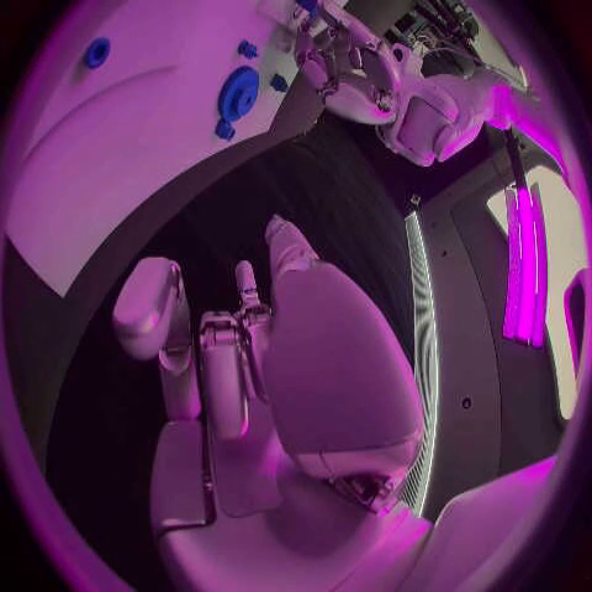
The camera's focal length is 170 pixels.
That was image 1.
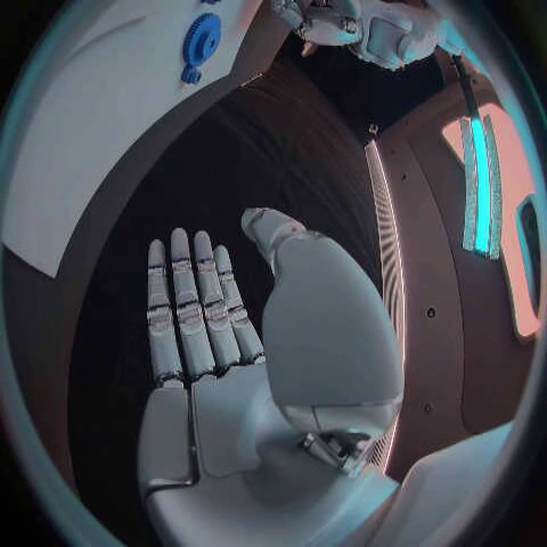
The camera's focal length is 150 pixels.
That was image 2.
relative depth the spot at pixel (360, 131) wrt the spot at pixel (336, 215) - 88.8 cm.
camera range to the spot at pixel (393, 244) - 138.7 cm.
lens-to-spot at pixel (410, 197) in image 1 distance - 216.3 cm.
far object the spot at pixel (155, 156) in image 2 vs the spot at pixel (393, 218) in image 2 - The spot at pixel (393, 218) in image 2.
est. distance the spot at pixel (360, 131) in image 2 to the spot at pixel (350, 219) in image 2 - 197.7 cm.
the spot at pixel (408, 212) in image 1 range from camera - 227.9 cm.
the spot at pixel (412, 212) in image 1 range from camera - 225.6 cm.
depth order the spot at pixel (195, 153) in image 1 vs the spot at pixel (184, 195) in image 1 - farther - The spot at pixel (184, 195) in image 1.
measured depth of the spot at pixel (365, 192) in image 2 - 147.3 cm.
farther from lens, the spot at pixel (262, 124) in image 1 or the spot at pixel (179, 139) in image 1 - The spot at pixel (262, 124) in image 1.
